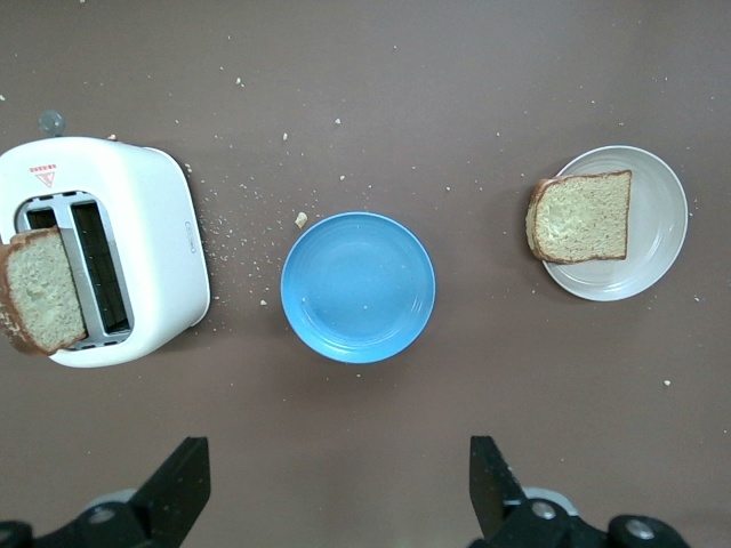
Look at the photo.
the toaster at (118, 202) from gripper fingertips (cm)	35.6
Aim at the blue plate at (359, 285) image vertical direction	up
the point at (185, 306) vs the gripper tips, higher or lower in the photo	higher
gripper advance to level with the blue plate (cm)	42.6
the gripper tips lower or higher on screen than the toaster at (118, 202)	lower
